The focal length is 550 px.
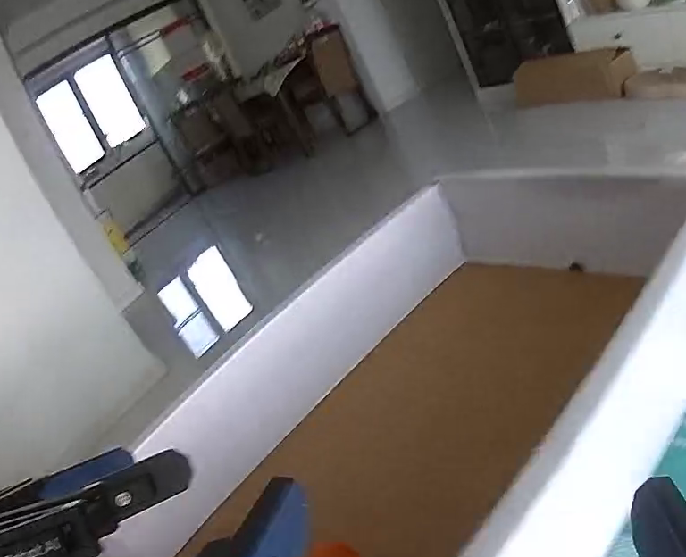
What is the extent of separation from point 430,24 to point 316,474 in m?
4.566

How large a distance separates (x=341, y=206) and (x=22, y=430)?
6.293ft

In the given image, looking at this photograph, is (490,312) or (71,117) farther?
(71,117)

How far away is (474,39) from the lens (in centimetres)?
318.5

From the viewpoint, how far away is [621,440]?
0.235 meters

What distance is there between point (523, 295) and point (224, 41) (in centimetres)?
547.4

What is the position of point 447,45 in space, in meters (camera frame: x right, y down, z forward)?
(0.795, -2.014, 4.360)

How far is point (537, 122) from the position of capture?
8.497 feet

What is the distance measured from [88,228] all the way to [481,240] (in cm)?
292.3

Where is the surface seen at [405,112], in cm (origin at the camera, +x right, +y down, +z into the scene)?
(44.0, -130.3, 414.9)

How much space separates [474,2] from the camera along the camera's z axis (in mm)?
3021

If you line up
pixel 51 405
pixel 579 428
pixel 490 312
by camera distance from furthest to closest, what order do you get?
1. pixel 51 405
2. pixel 490 312
3. pixel 579 428

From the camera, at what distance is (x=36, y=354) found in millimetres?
1832

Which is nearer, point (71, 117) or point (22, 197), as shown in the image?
point (22, 197)

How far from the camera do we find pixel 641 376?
0.238m

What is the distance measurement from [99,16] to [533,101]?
4176mm

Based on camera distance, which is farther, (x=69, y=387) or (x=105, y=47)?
(x=105, y=47)

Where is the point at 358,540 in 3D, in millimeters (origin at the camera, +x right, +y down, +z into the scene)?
(5, 166, 325)

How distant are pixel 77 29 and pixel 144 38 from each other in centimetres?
74.0

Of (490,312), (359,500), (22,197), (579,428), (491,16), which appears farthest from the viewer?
(491,16)

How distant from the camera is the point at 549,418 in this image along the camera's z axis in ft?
1.083

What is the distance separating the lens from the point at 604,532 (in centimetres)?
23.9

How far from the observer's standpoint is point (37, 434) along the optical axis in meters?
1.854
